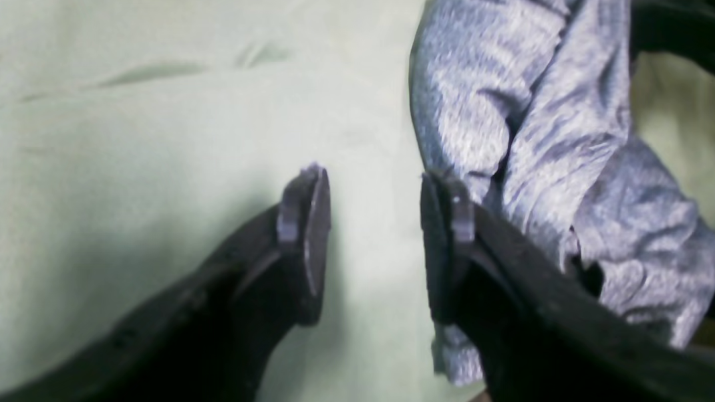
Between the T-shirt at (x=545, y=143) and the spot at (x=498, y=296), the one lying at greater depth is the T-shirt at (x=545, y=143).
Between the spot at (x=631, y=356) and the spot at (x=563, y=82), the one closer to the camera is the spot at (x=631, y=356).
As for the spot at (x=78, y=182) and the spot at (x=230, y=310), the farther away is the spot at (x=78, y=182).
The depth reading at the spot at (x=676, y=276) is 18.0 centimeters.
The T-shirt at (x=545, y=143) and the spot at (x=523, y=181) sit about 2.7 centimeters from each other.
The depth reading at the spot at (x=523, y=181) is 17.7 centimeters.
